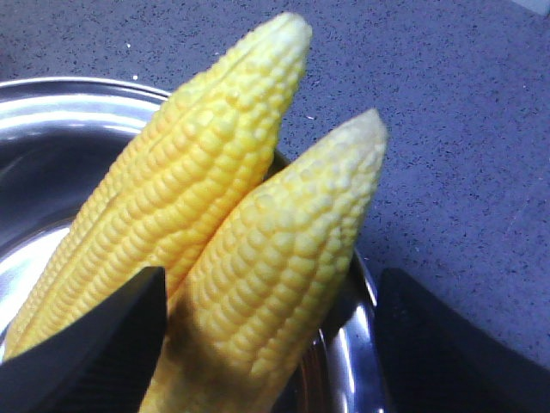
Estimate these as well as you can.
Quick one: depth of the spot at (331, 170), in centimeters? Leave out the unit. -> 11.1
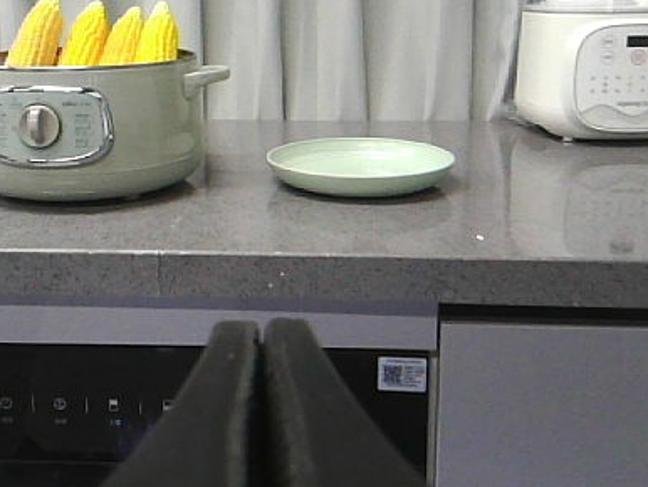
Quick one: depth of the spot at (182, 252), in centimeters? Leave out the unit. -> 66.3
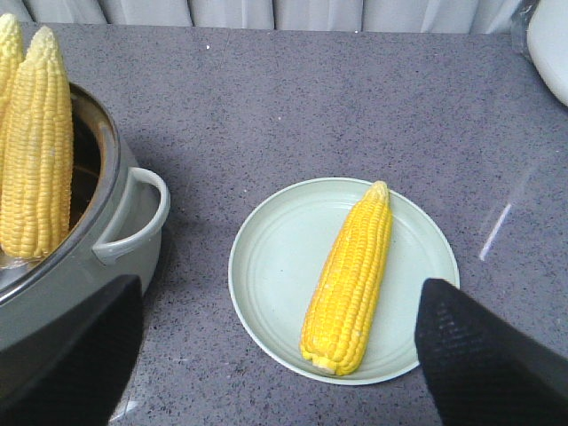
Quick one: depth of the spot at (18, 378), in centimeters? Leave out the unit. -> 6.9
